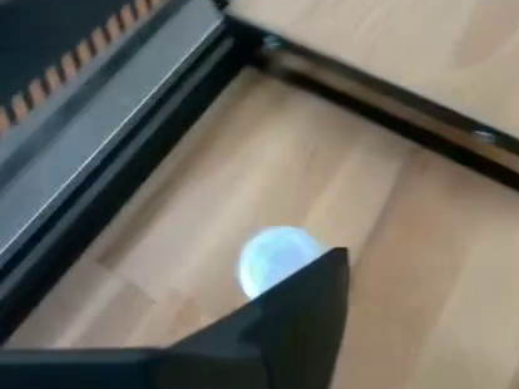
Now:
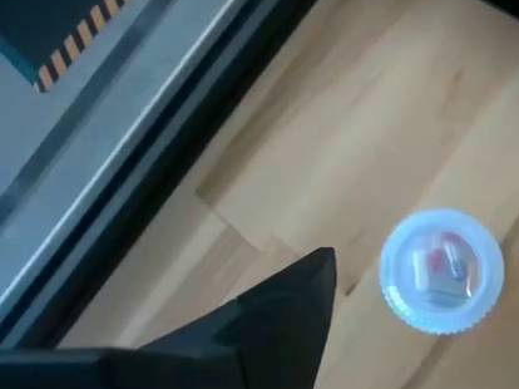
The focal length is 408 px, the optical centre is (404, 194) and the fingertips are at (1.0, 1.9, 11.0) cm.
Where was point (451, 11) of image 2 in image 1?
[310, 109]
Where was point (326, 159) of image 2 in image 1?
[214, 223]
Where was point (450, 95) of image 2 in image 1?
[307, 169]
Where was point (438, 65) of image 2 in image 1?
[299, 148]
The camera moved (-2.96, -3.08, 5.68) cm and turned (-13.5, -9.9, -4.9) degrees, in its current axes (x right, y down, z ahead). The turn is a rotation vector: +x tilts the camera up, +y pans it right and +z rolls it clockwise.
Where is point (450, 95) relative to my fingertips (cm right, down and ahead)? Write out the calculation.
Same point in image 1: (307, 169)
Lens distortion: small
With the camera's turn undone = (307, 169) rotated by (13.5, 9.9, 4.9) degrees = (383, 66)
Parallax in x = 383 − 450 = -67 px
Pixels from centre = 383 − 404 = -21 px
Depth = (focal length × move right − pixels from centre × move ahead) / parallax = (408 × (-2.96) − (-21) × 5.68) / (-67) = (-1207.68 − (-119.28)) / (-67) = -1088.4 / (-67) = 16.2 cm
Right of the camera = (x − centre x) × depth / focal length = (450 − 404) × 16.2 / 408 = 1.8 cm
Down from the camera = (y − centre y) × depth / focal length = (95 − 194) × 16.2 / 408 = -3.9 cm
Offset = (right, down, depth) − fingertips = (1.8, -3.9, 16.2) − (1.0, 1.9, 11.0) = (0.8, -5.8, 5.2) cm
Is that point where the fingertips would close? no
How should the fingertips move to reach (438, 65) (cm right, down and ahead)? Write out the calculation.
Same point in image 1: (299, 148)
Lens distortion: small
With the camera's turn undone = (299, 148) rotated by (13.5, 9.9, 4.9) degrees = (377, 43)
Parallax in x = 377 − 438 = -61 px
Pixels from centre = 377 − 404 = -27 px
Depth = (focal length × move right − pixels from centre × move ahead) / parallax = (408 × (-2.96) − (-27) × 5.68) / (-61) = (-1207.68 − (-153.36)) / (-61) = -1054.32 / (-61) = 17.3 cm
Right of the camera = (x − centre x) × depth / focal length = (438 − 404) × 17.3 / 408 = 1.4 cm
Down from the camera = (y − centre y) × depth / focal length = (65 − 194) × 17.3 / 408 = -5.5 cm
Offset = (right, down, depth) − fingertips = (1.4, -5.5, 17.3) − (1.0, 1.9, 11.0) = (0.4, -7.4, 6.3) cm
Is that point where the fingertips would close? no
